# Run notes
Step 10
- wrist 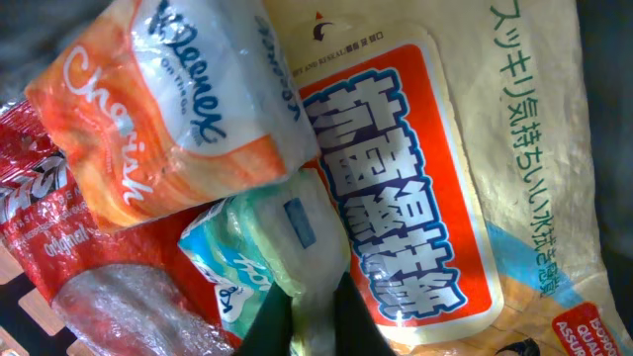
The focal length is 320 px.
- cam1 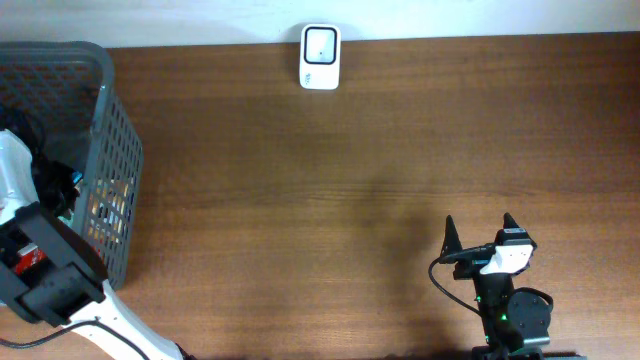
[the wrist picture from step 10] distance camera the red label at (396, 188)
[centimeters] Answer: 9 cm
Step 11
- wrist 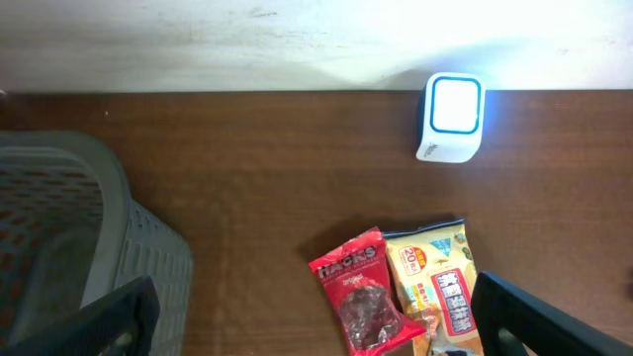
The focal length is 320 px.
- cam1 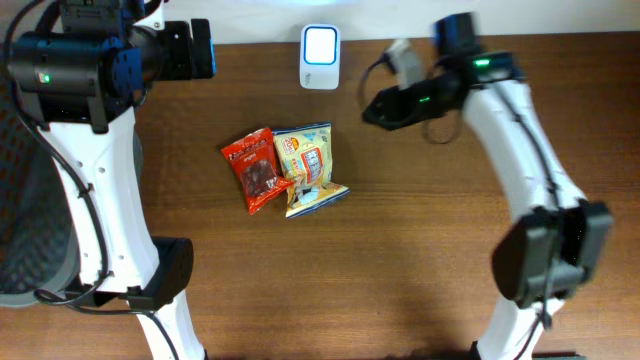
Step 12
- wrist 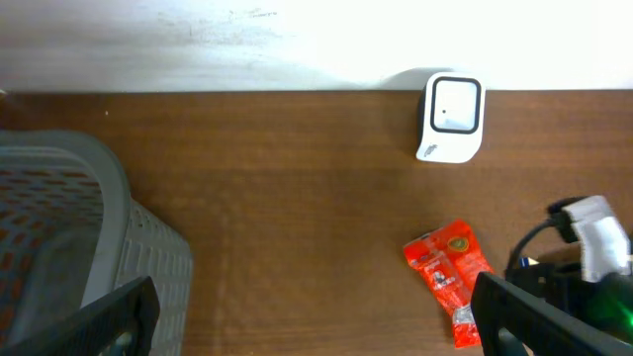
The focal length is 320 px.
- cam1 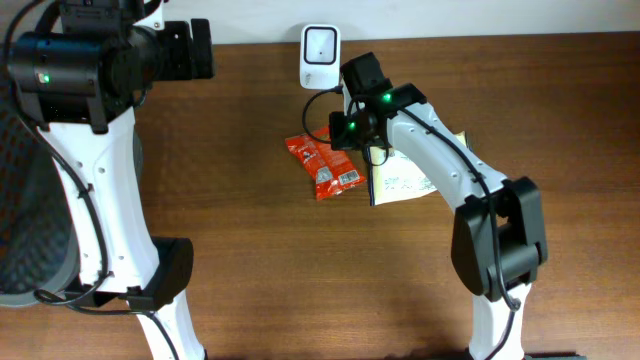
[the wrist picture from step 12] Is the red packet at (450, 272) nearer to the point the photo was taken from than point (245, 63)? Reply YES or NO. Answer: YES
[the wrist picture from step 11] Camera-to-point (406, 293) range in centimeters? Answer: 46 cm
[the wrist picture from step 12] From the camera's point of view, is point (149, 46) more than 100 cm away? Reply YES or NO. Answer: NO
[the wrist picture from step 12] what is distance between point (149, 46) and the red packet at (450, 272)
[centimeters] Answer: 56 cm
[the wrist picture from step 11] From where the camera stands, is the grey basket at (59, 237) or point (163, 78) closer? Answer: The grey basket at (59, 237)
